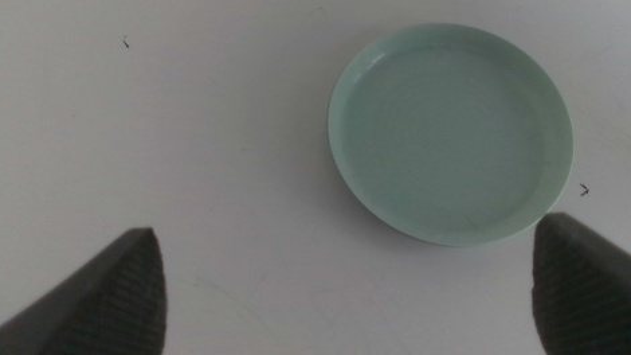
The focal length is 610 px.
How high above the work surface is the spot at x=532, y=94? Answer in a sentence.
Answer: Its height is 2.7 centimetres.
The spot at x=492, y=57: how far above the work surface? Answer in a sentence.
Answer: It's 2.5 centimetres up.
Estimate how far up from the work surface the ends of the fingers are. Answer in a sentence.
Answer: The tips are 31.2 centimetres up.
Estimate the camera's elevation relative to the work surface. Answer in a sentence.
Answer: It's 43.1 centimetres up.
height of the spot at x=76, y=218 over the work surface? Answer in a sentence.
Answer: It's 0.0 centimetres up.
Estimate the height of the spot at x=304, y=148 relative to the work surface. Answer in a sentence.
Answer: It's 0.0 centimetres up.
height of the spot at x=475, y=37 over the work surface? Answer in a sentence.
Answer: It's 3.1 centimetres up.
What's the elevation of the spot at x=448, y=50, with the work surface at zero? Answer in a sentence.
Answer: It's 2.0 centimetres up.
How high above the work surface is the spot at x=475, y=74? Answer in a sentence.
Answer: Its height is 1.5 centimetres.
